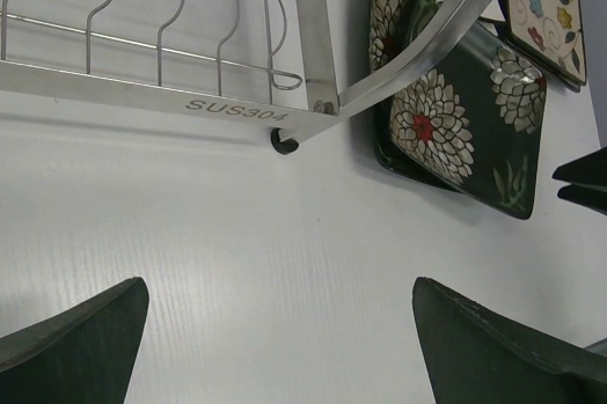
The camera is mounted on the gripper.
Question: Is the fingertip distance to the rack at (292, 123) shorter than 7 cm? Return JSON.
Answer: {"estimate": false}

